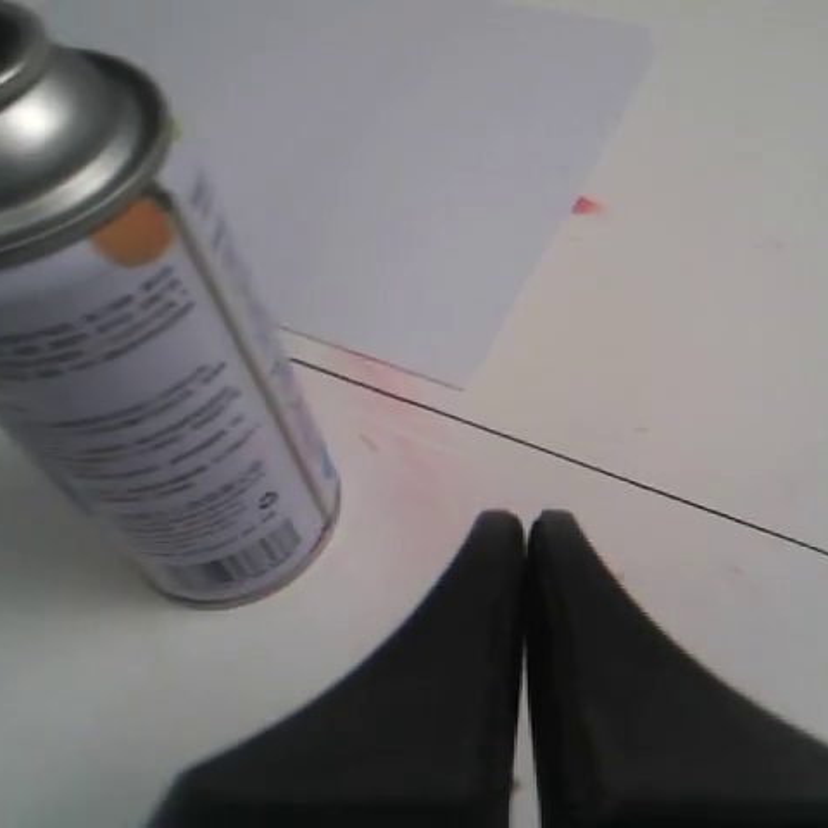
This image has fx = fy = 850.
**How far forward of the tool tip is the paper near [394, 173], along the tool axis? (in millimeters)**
Still 252 mm.

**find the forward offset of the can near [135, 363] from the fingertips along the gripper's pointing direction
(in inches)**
That'd be 1.8 in.

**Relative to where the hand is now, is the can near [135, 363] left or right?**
Left, no doubt.

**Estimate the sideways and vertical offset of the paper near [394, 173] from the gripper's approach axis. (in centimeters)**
You'd move 4.6 cm to the left and 3.1 cm up.

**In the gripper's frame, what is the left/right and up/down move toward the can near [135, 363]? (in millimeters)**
Aligning the claw with the can near [135, 363] in the gripper frame takes 70 mm to the left and 22 mm up.

